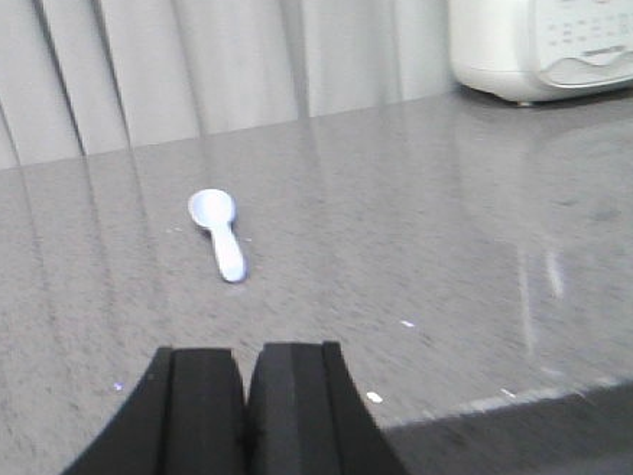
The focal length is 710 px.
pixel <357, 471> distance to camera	3.4 in.
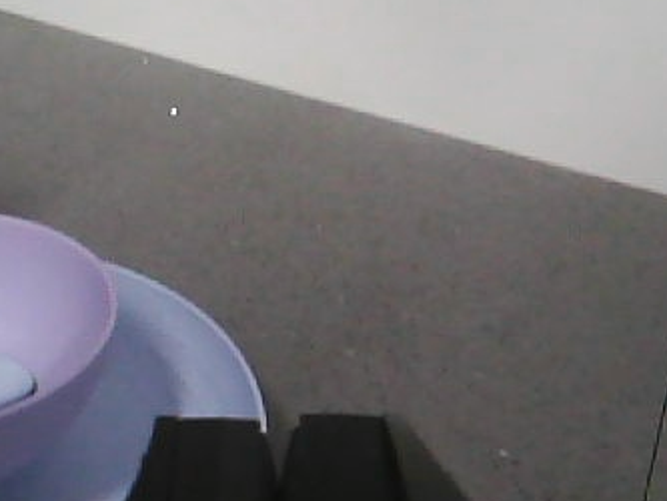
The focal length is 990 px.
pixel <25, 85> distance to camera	25.8 in.
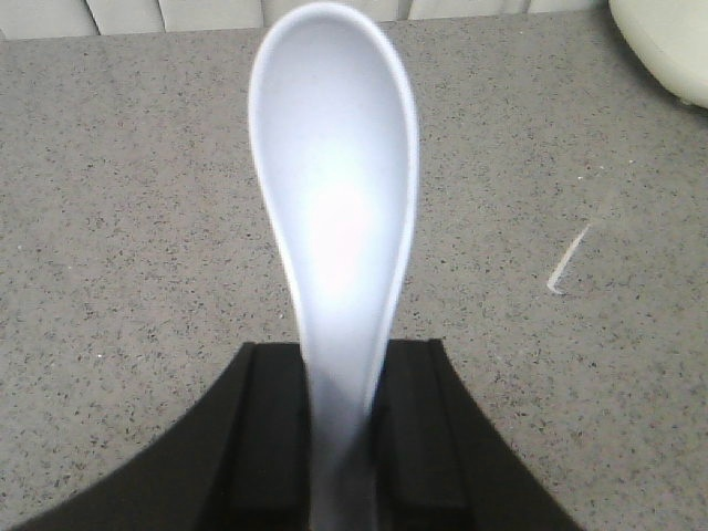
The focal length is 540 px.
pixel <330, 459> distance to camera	4.0 in.
